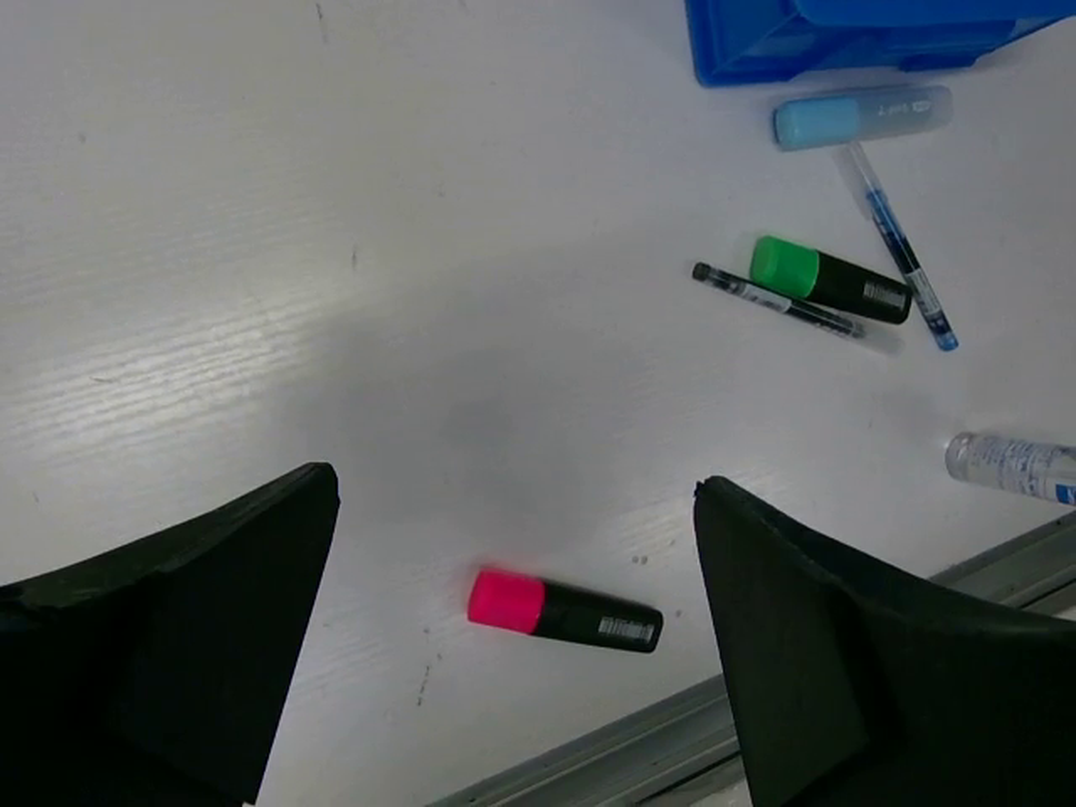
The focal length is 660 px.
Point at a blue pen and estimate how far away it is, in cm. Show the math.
Pixel: (886, 222)
Opposite edges: (849, 145), (950, 350)
Span in the image = sqrt((950 - 849)^2 + (350 - 145)^2) = 229 px
Real span: about 13.9 cm
Distance = focal length * real span / span in the image = 660 * 13.9 / 229 = 40.1 cm
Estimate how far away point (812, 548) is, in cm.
9.6
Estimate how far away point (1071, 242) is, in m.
0.43
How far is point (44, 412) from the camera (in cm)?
27.2
